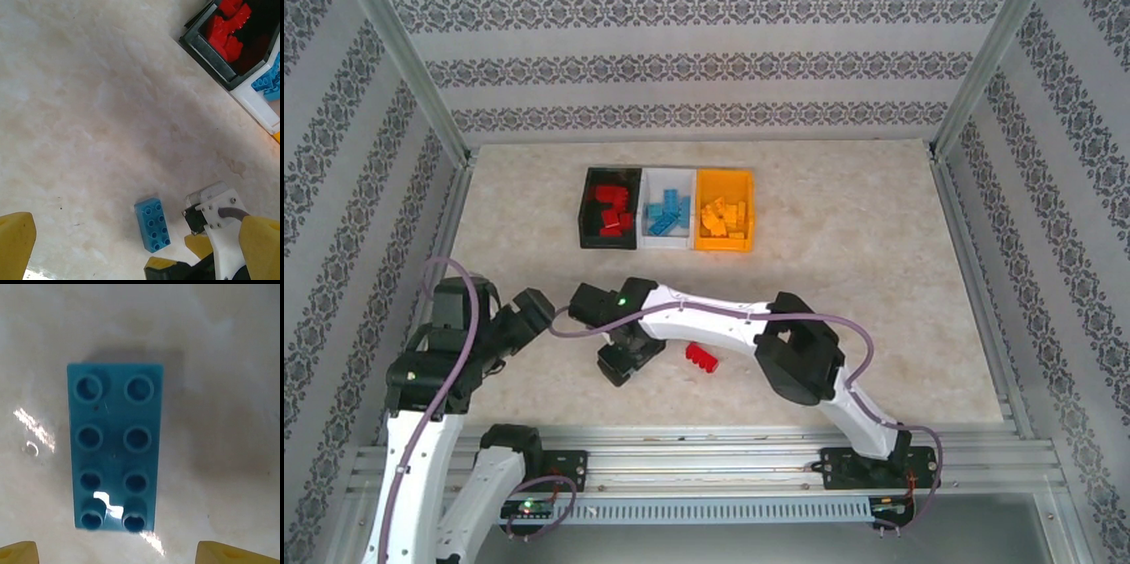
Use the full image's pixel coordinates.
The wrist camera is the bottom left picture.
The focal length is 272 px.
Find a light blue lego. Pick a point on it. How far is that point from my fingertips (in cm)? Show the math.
Where the fingertips would meet: at (117, 554), depth ≈ 9.3 cm
Light blue lego: at (113, 446), depth ≈ 9.4 cm
Forward = object depth - fingertip depth = 9.4 - 9.3 = 0.1 cm
Right of the fingertips ≈ -0.1 cm
Down from the fingertips ≈ -3.7 cm
Straight-line distance = √(forward² + right² + down²) = √(0.1² + (-0.1)² + (-3.7)²) = 3.7 cm
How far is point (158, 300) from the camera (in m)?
0.097
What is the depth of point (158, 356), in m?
0.103
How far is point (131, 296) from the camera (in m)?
0.097
